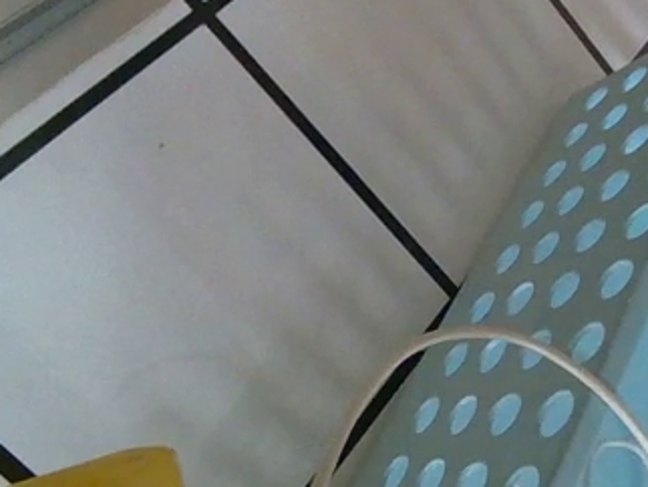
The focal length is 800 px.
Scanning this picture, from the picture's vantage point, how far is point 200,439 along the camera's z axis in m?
0.183

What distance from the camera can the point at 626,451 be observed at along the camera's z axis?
0.227 metres

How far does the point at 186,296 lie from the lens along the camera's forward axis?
7.35 inches

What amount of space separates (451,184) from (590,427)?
0.105 m

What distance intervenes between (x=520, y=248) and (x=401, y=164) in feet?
0.134

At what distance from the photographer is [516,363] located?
0.517 feet

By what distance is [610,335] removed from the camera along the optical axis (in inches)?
5.28

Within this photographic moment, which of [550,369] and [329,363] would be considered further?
[329,363]

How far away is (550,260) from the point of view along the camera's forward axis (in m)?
0.176

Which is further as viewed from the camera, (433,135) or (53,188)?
(433,135)

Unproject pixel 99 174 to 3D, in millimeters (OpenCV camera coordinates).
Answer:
(-49, -16, 183)

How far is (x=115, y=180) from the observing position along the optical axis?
184 millimetres

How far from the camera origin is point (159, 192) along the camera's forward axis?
18.8 cm

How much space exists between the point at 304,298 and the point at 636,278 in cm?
8.5

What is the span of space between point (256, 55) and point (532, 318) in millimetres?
95

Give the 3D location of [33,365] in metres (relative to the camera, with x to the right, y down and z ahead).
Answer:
(-0.059, 0.025, 0.172)

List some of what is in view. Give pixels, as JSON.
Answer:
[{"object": "white cord", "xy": [367, 403]}]

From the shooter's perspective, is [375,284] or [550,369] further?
[375,284]
